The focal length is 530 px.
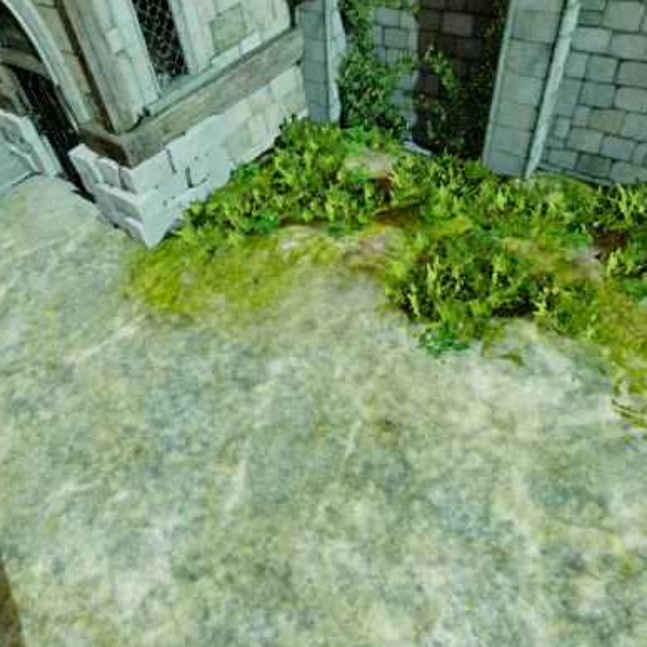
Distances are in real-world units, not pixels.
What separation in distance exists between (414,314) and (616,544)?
3131 mm

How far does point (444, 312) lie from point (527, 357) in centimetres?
103

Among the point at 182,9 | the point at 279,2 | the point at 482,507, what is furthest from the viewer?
the point at 279,2

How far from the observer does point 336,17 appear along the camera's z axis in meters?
9.04

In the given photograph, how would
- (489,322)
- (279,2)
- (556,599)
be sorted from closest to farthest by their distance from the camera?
(556,599)
(489,322)
(279,2)

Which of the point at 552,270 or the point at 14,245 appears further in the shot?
the point at 14,245

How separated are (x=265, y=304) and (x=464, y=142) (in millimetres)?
4277

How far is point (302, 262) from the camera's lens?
786 cm

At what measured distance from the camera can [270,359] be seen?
23.1ft

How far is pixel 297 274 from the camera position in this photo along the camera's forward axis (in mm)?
7767

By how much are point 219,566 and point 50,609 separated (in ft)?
6.00

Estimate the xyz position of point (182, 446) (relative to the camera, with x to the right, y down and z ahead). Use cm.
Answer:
(-172, 148, 630)

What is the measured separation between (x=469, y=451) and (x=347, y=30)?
736cm

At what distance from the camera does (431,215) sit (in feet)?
26.1

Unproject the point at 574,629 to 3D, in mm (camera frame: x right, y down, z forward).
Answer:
(2039, 2538, 4795)

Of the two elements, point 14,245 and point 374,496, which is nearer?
point 374,496

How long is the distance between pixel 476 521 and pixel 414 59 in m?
6.88

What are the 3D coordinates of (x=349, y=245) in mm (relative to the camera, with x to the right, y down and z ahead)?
(333, -1136, 7893)

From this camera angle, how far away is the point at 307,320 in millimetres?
7332

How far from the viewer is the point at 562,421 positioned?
5862 millimetres

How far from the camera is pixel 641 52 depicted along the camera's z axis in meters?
7.07

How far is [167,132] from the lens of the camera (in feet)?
26.1

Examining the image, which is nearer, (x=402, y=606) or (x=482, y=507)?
(x=402, y=606)
